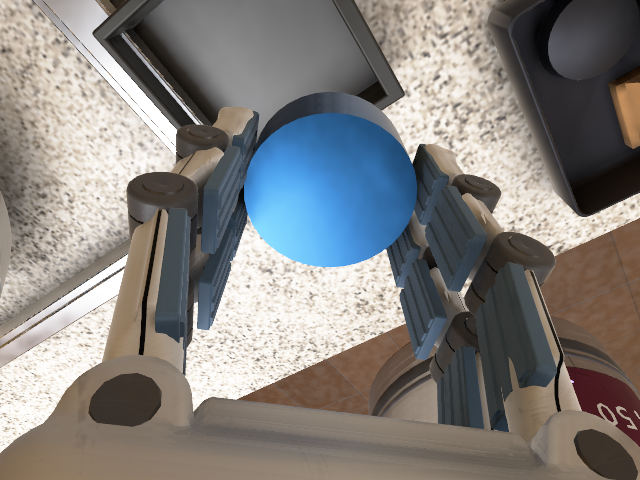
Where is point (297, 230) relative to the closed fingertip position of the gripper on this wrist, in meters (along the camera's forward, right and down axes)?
(0.005, -0.011, 0.007)

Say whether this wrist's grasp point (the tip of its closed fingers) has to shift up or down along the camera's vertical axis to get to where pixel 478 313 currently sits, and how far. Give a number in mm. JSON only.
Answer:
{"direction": "down", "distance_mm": 29}

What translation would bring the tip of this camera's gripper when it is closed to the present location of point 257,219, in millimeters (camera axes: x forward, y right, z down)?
(3, -25, 3)

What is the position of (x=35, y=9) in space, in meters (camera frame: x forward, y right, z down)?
(0.304, -0.206, -0.167)

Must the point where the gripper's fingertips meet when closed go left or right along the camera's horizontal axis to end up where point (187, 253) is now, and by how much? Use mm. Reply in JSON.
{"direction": "left", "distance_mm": 28}

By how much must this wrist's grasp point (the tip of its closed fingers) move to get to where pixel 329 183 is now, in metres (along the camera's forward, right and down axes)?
(-0.005, 0.000, -0.008)

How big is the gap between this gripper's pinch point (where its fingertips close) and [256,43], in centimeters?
19.9

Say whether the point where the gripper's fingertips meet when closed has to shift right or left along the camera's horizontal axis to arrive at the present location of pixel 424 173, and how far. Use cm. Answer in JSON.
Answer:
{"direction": "right", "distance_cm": 3.3}

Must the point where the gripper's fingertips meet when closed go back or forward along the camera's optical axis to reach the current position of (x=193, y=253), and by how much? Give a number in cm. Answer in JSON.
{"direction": "back", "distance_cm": 4.8}

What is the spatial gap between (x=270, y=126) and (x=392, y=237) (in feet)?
0.194

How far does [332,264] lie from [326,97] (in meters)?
0.061

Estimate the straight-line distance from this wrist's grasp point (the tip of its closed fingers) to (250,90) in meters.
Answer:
0.200

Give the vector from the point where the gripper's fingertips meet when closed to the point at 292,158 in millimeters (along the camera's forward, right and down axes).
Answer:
(-10, -12, -16)

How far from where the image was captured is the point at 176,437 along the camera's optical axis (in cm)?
4.6

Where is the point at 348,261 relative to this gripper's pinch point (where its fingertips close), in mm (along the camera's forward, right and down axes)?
(13, 8, 19)

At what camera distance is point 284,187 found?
14.4 centimetres

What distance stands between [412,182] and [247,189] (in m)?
0.057

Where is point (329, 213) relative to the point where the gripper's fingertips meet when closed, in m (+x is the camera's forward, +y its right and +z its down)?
(0.001, 0.000, 0.001)

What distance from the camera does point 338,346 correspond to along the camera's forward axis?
50.2cm

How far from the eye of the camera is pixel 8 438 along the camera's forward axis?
0.610 metres
